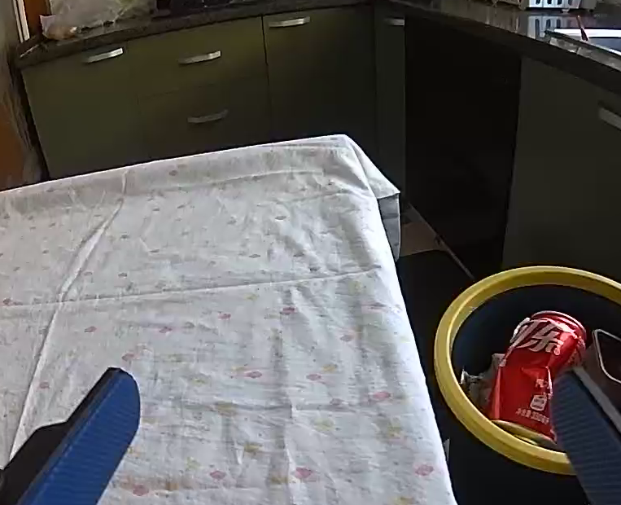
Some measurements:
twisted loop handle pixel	Not in frame
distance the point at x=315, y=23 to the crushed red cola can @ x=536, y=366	152.2 cm
